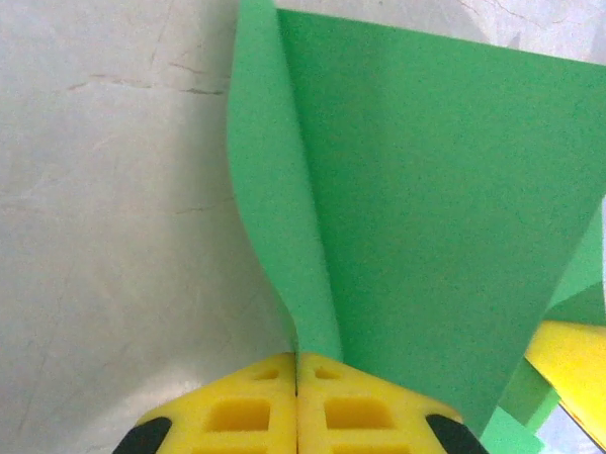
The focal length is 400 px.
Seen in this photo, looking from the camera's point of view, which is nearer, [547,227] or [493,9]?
[547,227]

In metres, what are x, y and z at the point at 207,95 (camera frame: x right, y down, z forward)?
(-0.022, -0.030, 0.091)

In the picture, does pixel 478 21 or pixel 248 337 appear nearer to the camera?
pixel 248 337

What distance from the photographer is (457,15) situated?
141 mm

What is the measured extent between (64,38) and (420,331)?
0.329 ft

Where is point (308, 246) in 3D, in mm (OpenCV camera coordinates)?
(1, 5, 103)

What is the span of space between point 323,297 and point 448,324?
3.2cm

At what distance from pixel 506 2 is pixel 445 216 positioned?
121mm

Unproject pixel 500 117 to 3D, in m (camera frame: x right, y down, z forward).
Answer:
(0.040, -0.022, 0.081)

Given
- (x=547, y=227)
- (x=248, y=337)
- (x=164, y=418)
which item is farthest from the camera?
(x=248, y=337)

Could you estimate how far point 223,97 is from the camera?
0.093 m

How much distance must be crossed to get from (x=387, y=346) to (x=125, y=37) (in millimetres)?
95

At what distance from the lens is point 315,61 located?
3.69 inches

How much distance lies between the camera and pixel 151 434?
5.9cm

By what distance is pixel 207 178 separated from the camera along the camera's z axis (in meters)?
0.094

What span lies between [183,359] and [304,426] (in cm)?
4.8

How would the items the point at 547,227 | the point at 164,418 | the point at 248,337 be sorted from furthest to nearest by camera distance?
1. the point at 248,337
2. the point at 547,227
3. the point at 164,418

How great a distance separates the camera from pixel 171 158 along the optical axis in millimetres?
88

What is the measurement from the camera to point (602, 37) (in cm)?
22.1

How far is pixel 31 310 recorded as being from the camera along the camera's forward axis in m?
0.077

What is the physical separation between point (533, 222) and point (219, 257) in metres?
0.072

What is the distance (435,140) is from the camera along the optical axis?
86mm

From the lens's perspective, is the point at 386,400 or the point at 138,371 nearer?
the point at 386,400
